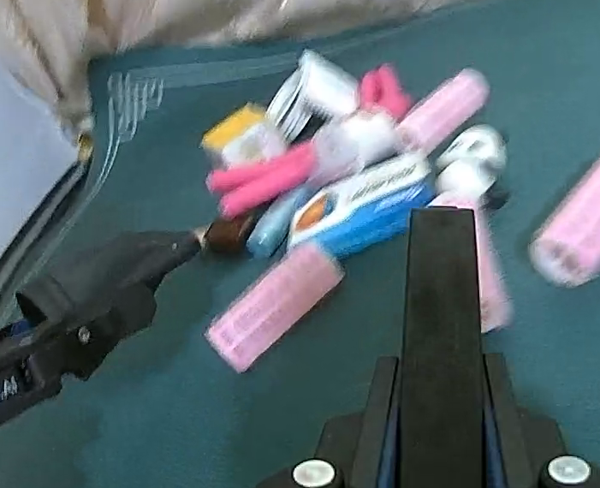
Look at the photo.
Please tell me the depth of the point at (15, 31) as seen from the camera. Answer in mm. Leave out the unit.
540
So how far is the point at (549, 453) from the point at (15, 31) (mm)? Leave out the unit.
677
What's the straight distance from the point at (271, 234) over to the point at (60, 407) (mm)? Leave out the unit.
194
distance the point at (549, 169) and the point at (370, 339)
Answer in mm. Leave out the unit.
132
